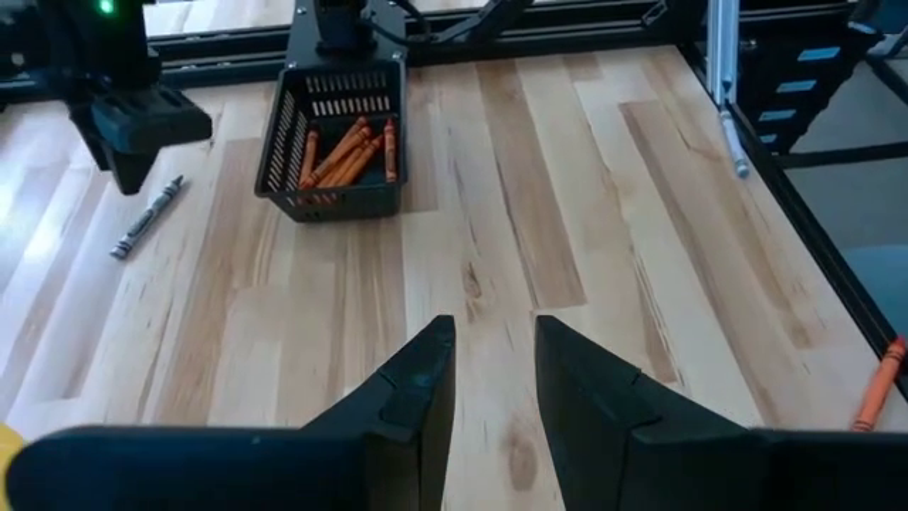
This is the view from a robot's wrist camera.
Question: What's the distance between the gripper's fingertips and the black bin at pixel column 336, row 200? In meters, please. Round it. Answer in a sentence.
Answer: Measured from the fingertips, the black bin at pixel column 336, row 200 is 0.27 m away.

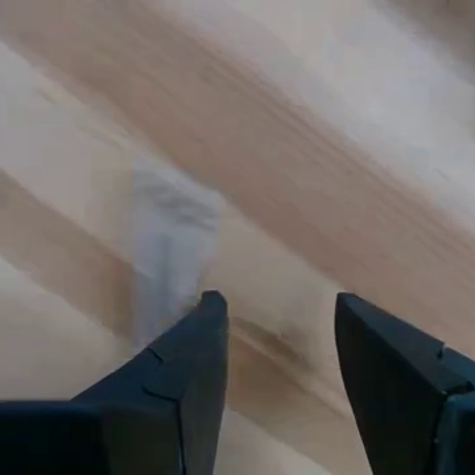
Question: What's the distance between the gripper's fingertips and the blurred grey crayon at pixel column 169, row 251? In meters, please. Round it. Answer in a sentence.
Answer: Measured from the fingertips, the blurred grey crayon at pixel column 169, row 251 is 0.03 m away.

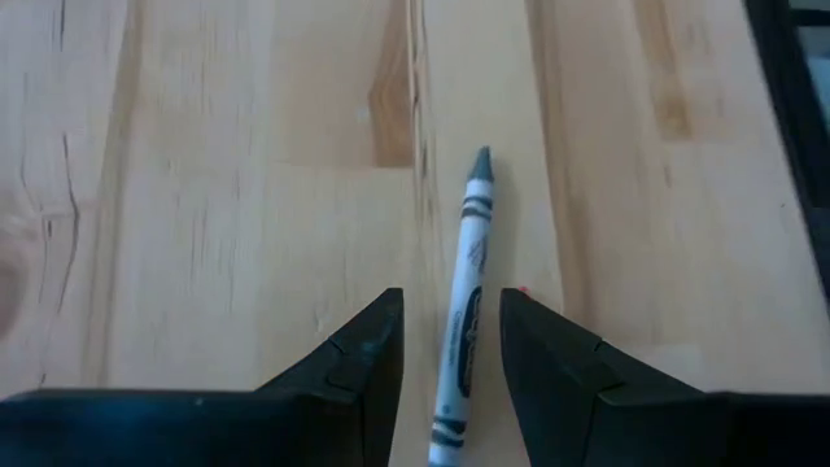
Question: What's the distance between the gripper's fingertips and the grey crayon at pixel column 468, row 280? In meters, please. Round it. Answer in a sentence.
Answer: Measured from the fingertips, the grey crayon at pixel column 468, row 280 is 0.01 m away.

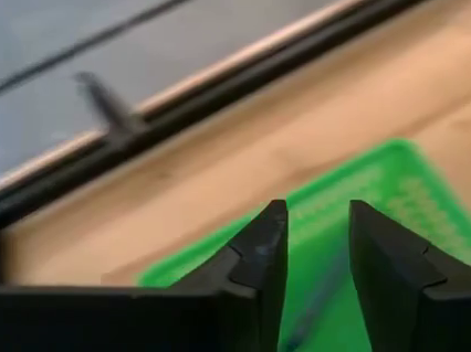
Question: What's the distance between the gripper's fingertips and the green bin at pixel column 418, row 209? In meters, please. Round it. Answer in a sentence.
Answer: Measured from the fingertips, the green bin at pixel column 418, row 209 is 0.10 m away.

